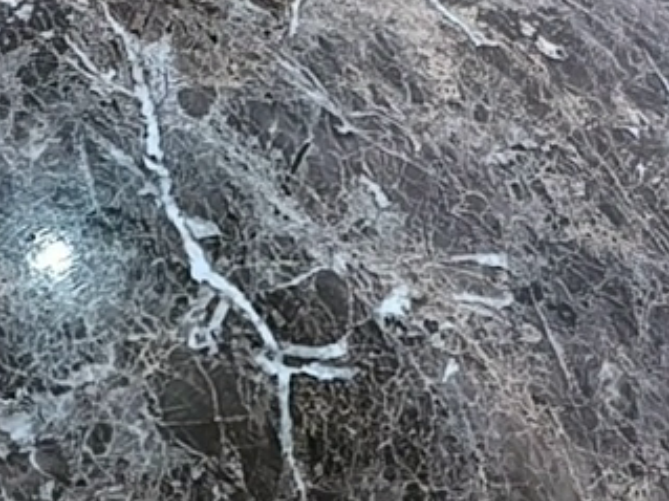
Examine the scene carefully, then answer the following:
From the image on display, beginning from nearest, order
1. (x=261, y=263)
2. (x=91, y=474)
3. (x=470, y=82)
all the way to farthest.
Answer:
(x=91, y=474)
(x=261, y=263)
(x=470, y=82)

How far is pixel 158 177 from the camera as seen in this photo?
0.266m

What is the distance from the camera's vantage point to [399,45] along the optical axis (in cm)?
31.7

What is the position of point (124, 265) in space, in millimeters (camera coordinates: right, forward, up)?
(-74, 247, -5)

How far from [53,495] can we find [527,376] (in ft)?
0.558

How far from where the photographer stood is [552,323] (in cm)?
26.6

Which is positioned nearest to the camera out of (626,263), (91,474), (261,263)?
(91,474)

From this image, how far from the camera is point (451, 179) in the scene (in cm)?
28.8

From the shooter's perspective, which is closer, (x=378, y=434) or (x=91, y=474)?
(x=91, y=474)

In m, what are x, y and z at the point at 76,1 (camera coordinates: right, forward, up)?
(-0.115, 0.302, 0.117)

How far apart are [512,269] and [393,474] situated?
9.4 centimetres

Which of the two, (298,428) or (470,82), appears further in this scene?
(470,82)

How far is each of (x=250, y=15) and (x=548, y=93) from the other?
0.140 metres

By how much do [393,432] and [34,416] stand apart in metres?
0.121

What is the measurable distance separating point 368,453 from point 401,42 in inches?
7.24

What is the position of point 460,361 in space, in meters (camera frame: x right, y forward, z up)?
(0.045, 0.252, -0.039)

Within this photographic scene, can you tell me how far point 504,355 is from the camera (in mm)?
257

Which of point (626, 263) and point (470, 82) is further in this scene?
point (470, 82)

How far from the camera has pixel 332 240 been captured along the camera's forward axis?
0.872ft

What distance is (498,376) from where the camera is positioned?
252 millimetres

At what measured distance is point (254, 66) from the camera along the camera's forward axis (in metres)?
0.298

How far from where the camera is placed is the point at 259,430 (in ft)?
0.752

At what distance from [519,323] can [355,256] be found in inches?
2.61
